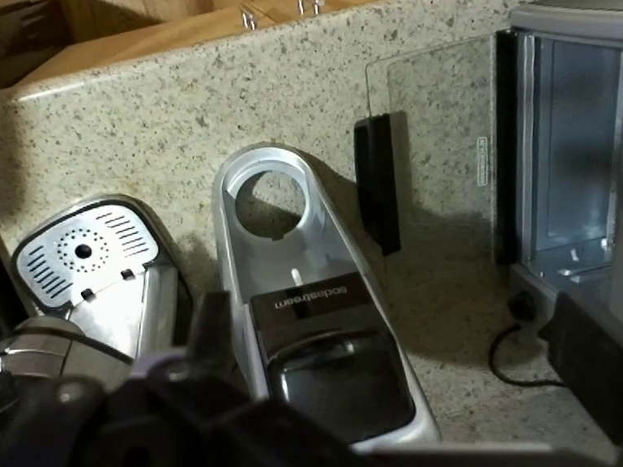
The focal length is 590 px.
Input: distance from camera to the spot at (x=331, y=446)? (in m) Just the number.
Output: 0.087
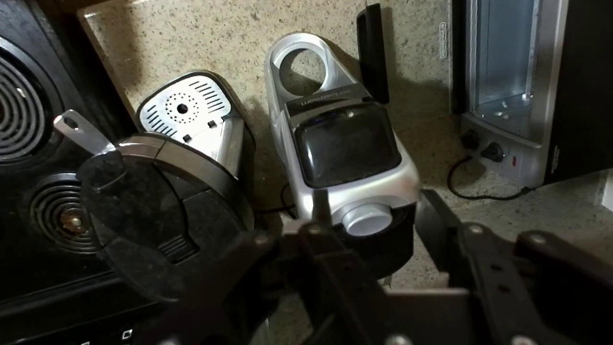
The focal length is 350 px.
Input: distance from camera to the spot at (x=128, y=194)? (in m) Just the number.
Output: 0.357
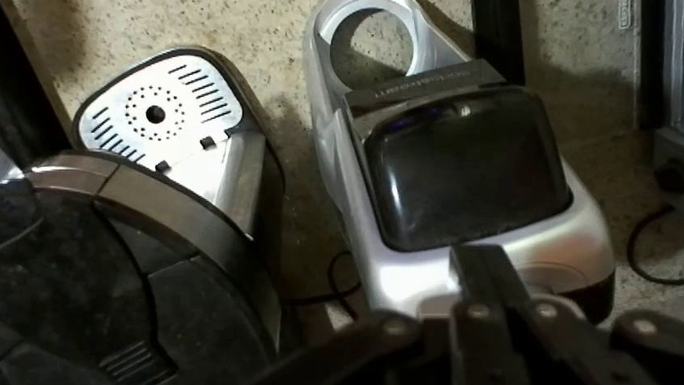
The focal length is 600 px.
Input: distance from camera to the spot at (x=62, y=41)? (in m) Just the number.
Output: 0.583
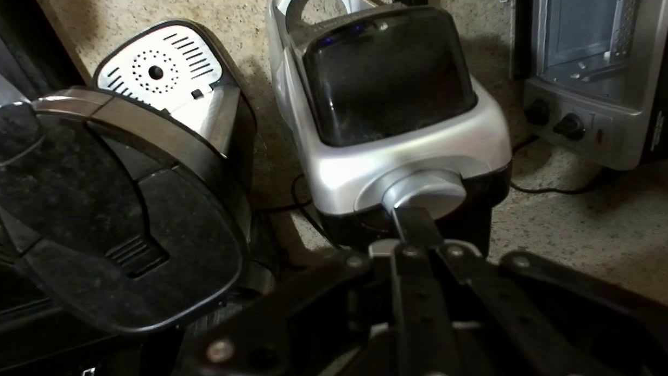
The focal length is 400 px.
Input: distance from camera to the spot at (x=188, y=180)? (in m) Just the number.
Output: 0.284
